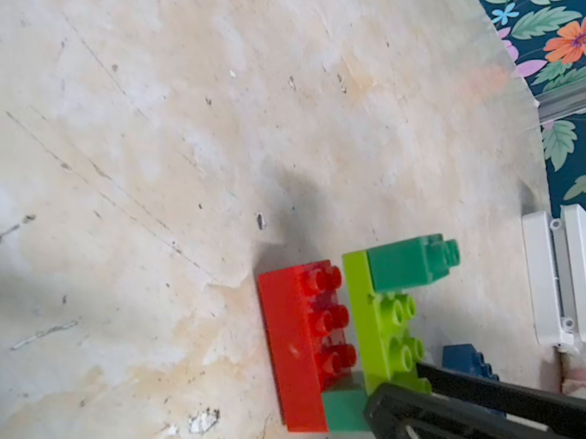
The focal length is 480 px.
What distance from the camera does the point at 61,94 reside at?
151 mm

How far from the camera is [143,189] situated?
6.62 inches

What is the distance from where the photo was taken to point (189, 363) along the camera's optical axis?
16.5 cm

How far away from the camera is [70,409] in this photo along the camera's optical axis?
0.419 ft

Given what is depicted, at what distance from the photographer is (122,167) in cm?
16.4

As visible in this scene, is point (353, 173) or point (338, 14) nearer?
point (353, 173)

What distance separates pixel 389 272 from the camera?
0.171 meters

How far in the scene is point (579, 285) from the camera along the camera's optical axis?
566 millimetres

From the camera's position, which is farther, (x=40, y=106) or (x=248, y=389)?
(x=248, y=389)

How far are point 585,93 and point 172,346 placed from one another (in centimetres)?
86.0

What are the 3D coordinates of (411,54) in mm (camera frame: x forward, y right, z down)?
(416, 90, -119)

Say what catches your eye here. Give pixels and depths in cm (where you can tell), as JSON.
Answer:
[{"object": "small dark-green brick", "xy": [342, 411], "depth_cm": 18.4}, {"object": "red brick", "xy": [300, 348], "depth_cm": 19.3}, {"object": "blue brick", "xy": [468, 361]}, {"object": "lime-green brick", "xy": [387, 332], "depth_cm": 17.5}]

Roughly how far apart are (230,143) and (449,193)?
0.262m

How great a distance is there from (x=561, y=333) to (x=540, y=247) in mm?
93

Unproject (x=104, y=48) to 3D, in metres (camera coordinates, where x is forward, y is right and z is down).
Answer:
(0.170, -0.067, -0.055)

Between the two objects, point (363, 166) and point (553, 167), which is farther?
point (553, 167)

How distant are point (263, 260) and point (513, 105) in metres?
0.577

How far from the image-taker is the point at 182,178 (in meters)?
0.185
